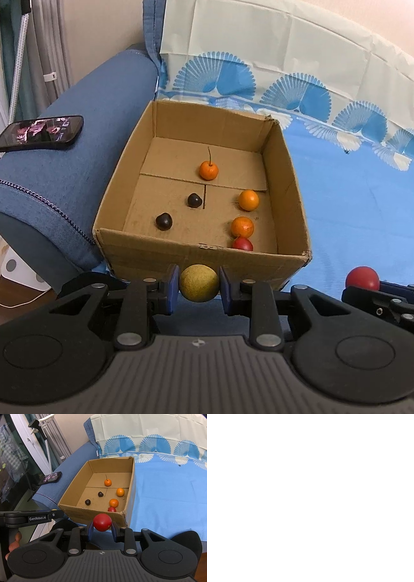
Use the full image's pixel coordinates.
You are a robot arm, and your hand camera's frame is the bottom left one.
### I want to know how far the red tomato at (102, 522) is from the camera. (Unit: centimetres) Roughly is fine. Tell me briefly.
12 cm, roughly.

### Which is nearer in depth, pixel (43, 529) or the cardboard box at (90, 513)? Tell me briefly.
The cardboard box at (90, 513) sits closer.

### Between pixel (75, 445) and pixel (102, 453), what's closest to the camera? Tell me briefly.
Pretty sure it's pixel (102, 453).

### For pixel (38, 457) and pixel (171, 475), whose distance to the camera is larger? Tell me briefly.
I think pixel (38, 457).

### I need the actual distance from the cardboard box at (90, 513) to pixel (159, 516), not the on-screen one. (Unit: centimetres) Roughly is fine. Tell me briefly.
Best guess: 28 cm.

